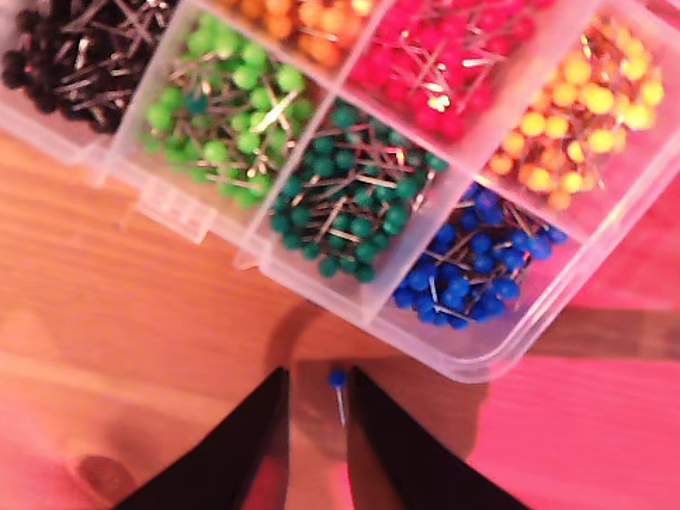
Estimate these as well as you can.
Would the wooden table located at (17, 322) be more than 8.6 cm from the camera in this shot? Yes.
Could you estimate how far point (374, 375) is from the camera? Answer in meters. 0.134 m.
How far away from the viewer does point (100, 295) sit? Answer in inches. 5.0 in.
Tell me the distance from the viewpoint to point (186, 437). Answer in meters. 0.140 m.
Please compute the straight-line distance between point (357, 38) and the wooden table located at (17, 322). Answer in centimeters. 9.0 cm.
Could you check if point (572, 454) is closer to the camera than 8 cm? No.
